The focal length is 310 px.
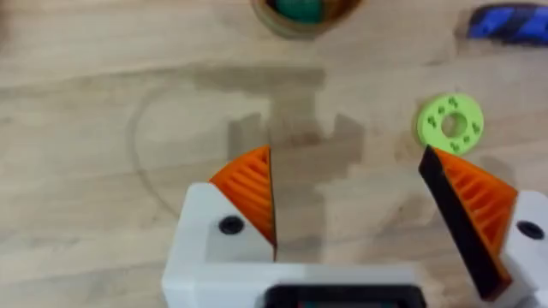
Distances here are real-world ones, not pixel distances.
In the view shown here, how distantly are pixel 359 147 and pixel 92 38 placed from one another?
1.322ft

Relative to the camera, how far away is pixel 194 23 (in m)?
0.434

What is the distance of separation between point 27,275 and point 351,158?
0.490 metres

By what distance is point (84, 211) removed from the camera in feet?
1.439

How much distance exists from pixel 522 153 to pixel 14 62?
2.432 ft

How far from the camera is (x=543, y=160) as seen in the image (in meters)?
0.476

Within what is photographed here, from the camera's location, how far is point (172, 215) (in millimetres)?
446

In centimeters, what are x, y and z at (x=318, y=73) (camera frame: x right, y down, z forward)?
(6.8, -12.1, 44.8)

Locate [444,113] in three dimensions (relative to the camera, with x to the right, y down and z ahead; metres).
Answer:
(0.244, -0.062, 0.438)

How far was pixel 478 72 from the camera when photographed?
18.19 inches

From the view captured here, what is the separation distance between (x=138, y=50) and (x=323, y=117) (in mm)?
275

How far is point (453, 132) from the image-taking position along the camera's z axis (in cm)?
45.2

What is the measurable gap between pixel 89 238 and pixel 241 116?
10.87 inches

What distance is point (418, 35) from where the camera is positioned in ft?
1.488

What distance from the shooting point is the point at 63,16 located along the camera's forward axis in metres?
0.423

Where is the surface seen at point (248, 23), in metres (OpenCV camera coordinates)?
(-0.032, -0.188, 0.438)

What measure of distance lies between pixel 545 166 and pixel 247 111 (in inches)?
18.16

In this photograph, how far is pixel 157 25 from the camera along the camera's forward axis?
43.1 centimetres
